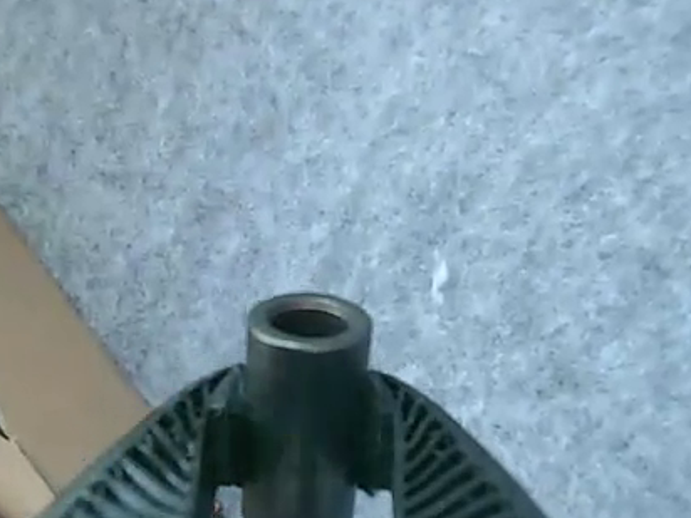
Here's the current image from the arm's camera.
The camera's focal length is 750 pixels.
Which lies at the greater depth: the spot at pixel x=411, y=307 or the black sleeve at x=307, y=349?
The spot at pixel x=411, y=307
